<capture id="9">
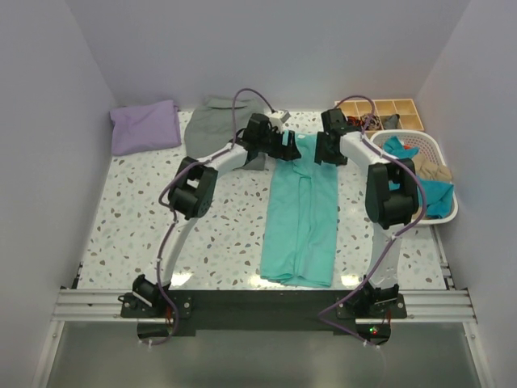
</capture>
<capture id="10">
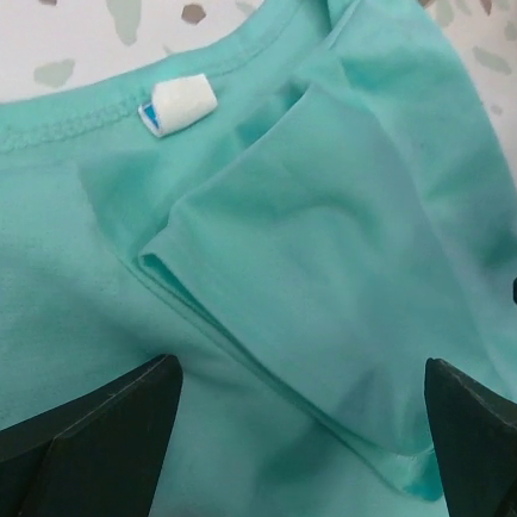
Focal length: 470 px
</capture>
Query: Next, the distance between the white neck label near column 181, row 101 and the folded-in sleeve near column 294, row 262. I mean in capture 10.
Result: 72 mm
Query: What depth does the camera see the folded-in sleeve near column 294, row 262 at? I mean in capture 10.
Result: 166 mm
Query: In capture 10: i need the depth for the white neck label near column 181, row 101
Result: 168 mm
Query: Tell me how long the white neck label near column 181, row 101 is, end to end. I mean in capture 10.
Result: 29 mm
